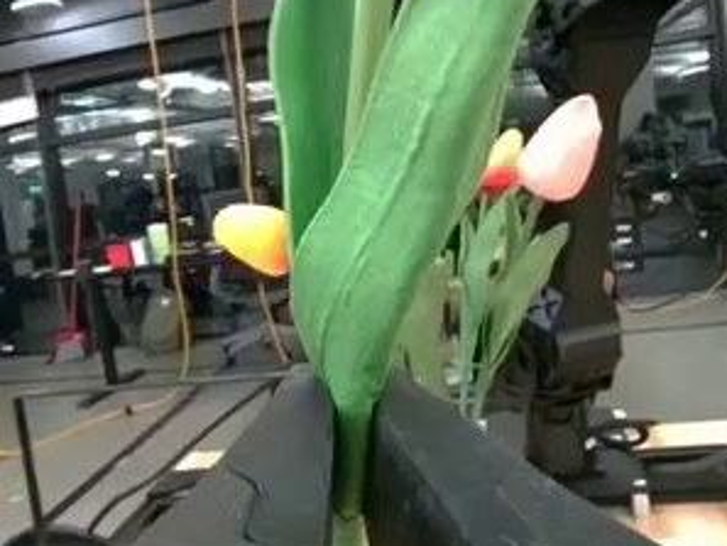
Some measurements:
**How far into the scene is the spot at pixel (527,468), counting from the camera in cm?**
The depth is 7.5 cm.

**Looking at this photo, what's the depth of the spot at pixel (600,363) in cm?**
64.7 cm, roughly.

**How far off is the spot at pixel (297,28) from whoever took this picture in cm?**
I'd say 10.5 cm.

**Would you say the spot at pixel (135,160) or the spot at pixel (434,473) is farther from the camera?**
The spot at pixel (135,160) is further away.

